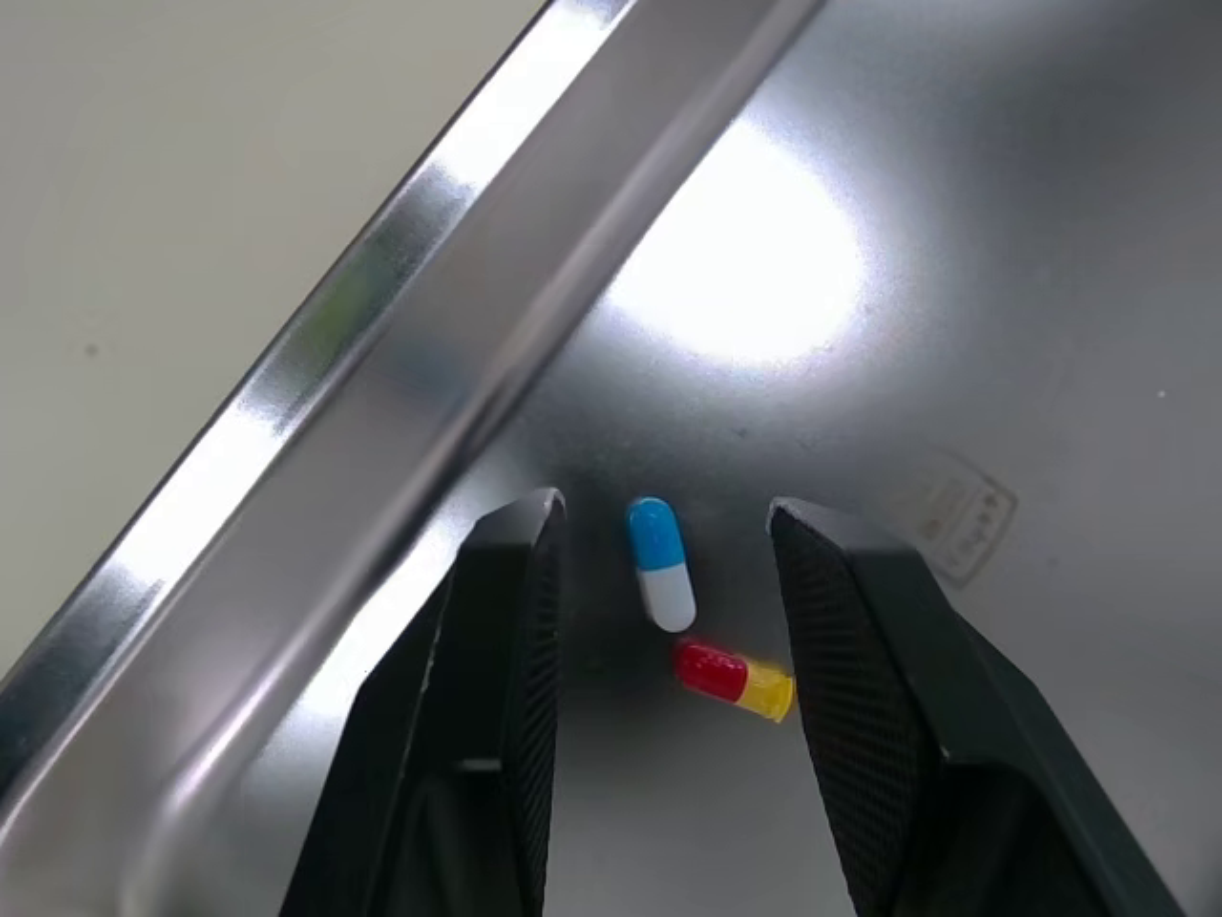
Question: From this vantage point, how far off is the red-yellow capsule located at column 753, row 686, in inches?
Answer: 4.7 in.

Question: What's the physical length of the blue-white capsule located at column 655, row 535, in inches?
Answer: 0.9 in.

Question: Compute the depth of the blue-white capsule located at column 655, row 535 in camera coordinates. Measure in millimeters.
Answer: 118 mm.

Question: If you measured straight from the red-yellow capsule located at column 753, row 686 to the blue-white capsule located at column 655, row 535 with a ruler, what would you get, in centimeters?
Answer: 2.9 cm.

